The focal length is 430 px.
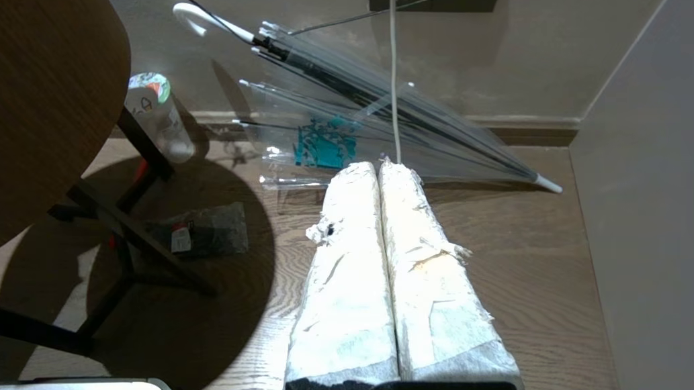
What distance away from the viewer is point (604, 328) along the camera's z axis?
69.3 centimetres

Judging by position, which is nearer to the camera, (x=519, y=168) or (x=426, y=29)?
(x=426, y=29)

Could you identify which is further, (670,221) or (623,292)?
(623,292)

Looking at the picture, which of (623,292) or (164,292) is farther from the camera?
(164,292)

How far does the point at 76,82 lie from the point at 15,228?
0.126m

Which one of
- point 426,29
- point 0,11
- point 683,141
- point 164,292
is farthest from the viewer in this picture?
point 164,292

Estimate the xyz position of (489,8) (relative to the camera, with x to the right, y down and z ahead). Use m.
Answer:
(0.196, -0.257, 0.602)

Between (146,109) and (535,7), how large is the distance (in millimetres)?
645

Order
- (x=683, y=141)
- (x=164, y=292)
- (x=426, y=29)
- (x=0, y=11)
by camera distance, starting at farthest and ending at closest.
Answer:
(x=164, y=292), (x=426, y=29), (x=683, y=141), (x=0, y=11)

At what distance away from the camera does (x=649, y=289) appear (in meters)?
0.584

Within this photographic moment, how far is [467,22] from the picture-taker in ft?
2.066

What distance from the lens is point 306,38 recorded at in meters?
0.648

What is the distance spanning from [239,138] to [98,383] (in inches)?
22.00

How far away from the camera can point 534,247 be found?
76.7cm

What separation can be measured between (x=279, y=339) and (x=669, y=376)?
1.787 feet

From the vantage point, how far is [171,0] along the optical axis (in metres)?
0.620

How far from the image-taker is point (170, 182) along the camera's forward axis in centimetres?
87.8

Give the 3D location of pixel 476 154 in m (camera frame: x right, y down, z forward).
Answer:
(0.220, -0.068, 0.741)

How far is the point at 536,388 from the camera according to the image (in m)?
0.661

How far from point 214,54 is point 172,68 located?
9.8 cm

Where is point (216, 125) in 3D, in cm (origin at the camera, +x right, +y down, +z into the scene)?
(-26.9, -14.3, 89.1)

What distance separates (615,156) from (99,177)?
966 millimetres

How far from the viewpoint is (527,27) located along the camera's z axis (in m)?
0.631
